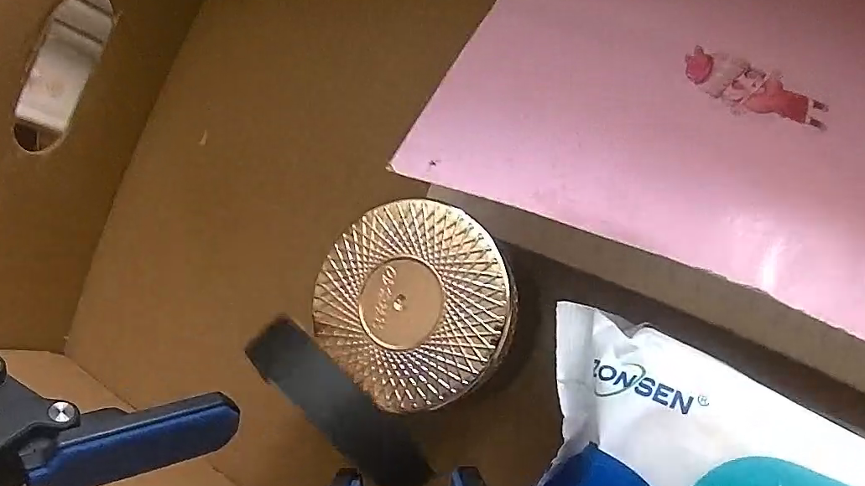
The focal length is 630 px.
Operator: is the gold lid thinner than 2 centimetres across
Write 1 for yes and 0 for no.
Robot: 0
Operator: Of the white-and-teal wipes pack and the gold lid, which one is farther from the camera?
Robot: the gold lid
